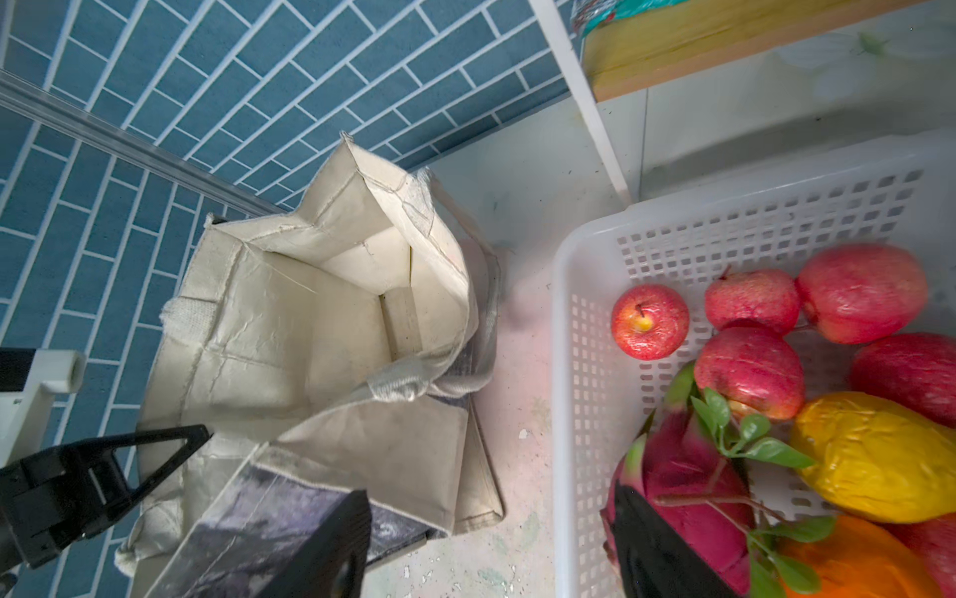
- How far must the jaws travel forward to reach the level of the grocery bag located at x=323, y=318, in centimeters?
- Still 29.8cm.
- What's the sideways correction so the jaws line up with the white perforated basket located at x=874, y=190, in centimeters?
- Around 23.4cm to the right.
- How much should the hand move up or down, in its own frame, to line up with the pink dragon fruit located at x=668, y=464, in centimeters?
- It's 9.8cm down in the gripper's frame.
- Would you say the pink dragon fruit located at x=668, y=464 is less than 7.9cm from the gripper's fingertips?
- No.
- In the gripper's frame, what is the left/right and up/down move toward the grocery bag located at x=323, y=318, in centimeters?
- Move 19.1cm to the left and 10.2cm down.
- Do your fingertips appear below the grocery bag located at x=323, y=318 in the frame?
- Yes.
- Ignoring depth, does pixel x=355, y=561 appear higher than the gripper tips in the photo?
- No.
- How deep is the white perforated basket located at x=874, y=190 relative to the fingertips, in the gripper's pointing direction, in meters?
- The white perforated basket located at x=874, y=190 is 0.145m ahead.
